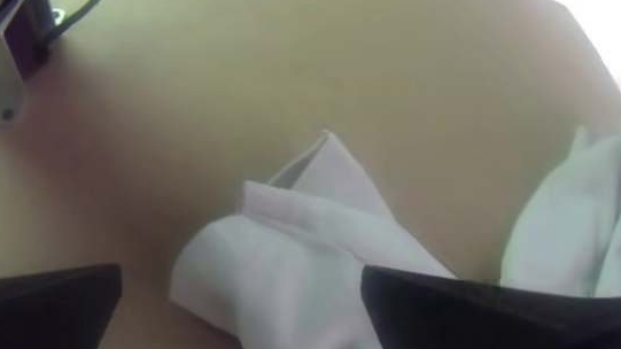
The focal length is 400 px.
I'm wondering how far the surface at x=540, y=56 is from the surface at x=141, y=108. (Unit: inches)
About 16.0 inches.
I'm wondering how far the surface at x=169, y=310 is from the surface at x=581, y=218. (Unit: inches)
About 11.2 inches.
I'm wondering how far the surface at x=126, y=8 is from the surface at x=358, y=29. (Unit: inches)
About 7.3 inches.
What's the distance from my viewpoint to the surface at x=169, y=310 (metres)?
Around 0.170 metres.
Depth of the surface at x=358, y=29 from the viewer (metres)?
0.305 metres from the camera.
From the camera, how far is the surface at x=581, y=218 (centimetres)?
24.6 centimetres or so.
